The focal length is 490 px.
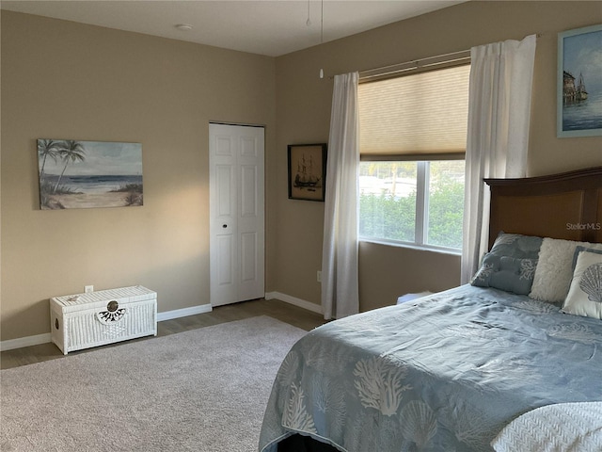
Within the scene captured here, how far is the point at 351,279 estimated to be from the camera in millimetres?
4652

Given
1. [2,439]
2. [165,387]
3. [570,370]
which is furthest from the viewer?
[165,387]

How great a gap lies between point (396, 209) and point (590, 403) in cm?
292

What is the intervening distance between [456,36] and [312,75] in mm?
1698

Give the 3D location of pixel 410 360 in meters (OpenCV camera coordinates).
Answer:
(0.44, 0.53, 1.95)

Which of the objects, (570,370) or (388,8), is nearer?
(570,370)

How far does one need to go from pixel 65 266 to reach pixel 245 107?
96.0 inches

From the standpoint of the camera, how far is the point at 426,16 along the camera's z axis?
13.0 ft

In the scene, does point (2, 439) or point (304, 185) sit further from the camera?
point (304, 185)

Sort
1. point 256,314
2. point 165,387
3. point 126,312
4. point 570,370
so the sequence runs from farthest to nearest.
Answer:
point 256,314 → point 126,312 → point 165,387 → point 570,370

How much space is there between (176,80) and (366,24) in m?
1.92

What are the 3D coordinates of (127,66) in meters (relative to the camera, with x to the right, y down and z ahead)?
(-1.61, -1.48, 4.55)

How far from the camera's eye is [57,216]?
4.25 meters

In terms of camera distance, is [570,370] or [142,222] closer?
[570,370]

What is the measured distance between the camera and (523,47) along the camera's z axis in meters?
3.30

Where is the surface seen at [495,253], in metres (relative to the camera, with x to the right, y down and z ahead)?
(1.27, 0.18, 3.20)

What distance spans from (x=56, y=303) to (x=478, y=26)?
3.99m

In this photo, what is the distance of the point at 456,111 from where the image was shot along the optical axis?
3799 millimetres

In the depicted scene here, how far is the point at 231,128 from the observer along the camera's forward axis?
17.4 ft

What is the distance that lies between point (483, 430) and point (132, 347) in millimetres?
3288

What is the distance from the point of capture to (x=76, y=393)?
130 inches

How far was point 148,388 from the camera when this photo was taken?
3365 mm

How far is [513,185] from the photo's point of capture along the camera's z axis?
3361 mm
